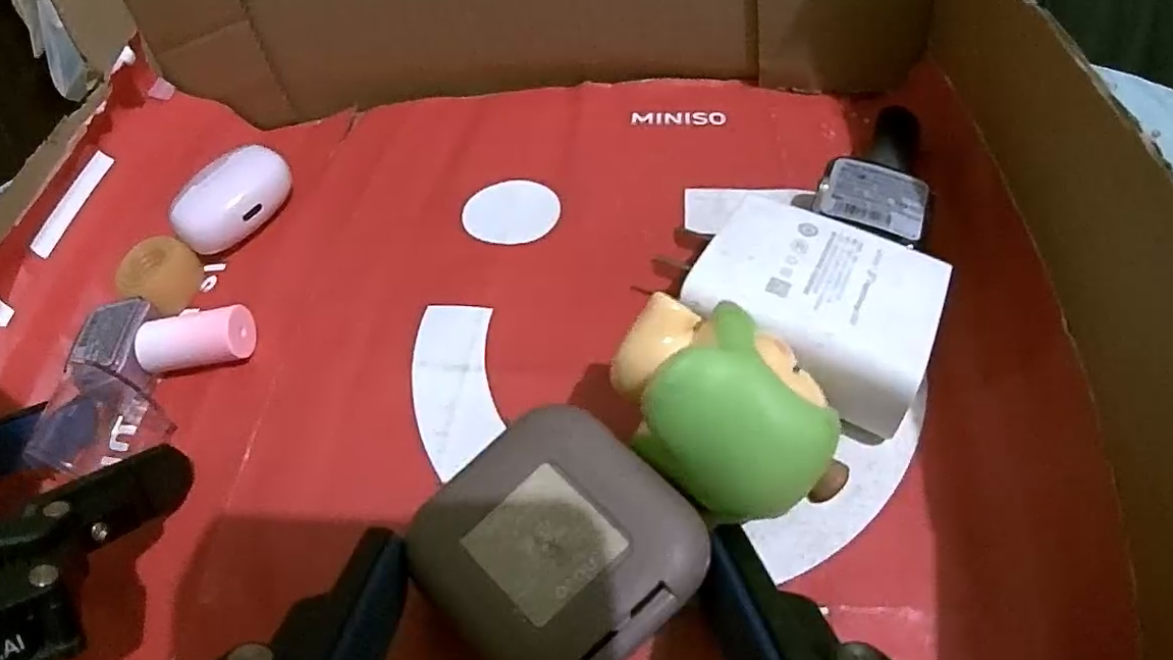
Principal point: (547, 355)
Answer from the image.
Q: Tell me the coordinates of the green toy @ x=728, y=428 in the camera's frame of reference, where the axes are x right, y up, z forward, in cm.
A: (3.0, -0.8, 10.4)
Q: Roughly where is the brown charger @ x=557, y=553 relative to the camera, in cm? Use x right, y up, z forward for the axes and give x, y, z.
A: (0.1, -3.0, 10.6)
